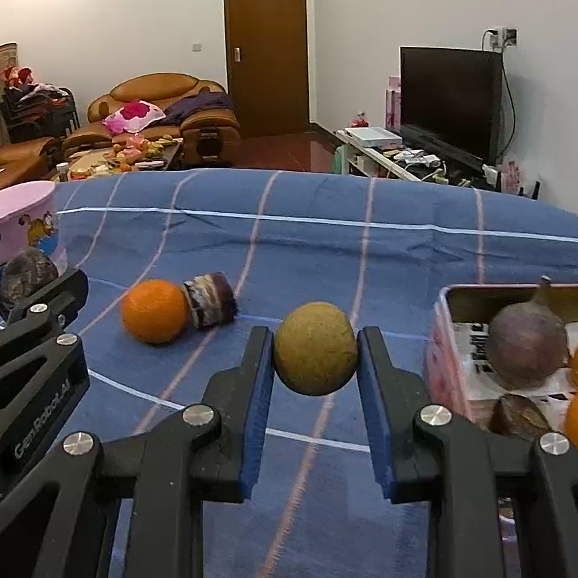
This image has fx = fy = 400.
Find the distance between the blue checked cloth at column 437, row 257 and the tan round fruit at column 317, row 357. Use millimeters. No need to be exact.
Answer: 201 mm.
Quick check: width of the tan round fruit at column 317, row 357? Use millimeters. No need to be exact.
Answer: 24 mm.
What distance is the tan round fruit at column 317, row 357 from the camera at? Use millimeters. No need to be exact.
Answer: 107 mm.
